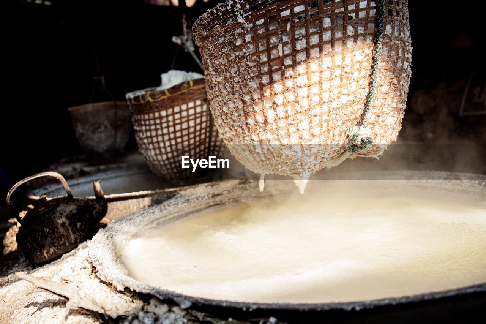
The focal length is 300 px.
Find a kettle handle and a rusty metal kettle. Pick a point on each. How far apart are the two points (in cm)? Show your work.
Kettle handle: pixel (30, 178), depth ≈ 84.8 cm
Rusty metal kettle: pixel (57, 221), depth ≈ 80.8 cm
Difference across the image ≈ 15.0 cm
Depth difference = 84.8 − 80.8 = 4.0 cm
Total distance = √(difference across the image² + depth difference²) = √(15.0² + 4.0²) = 15.5 cm
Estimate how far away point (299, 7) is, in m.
0.57
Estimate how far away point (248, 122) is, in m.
0.63
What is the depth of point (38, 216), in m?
0.82
